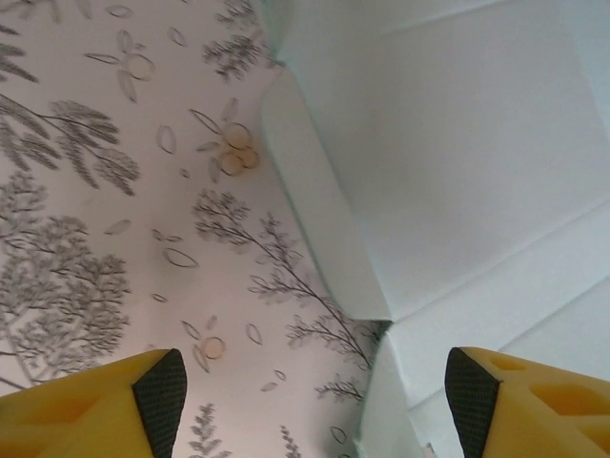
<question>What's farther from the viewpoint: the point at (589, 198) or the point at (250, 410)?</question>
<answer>Between the point at (589, 198) and the point at (250, 410), the object deeper in the scene is the point at (589, 198).</answer>
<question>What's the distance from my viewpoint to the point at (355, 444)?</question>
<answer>The distance from the camera to the point at (355, 444) comes out to 14.1 centimeters.</answer>
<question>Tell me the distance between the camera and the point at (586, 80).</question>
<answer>In this image, the depth of the point at (586, 80) is roughly 17.9 centimeters.</answer>
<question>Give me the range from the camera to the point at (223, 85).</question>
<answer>The range from the camera to the point at (223, 85) is 12.6 centimeters.</answer>
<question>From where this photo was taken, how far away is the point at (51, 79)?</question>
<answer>Seen from the camera, the point at (51, 79) lies at a depth of 11.0 centimeters.</answer>
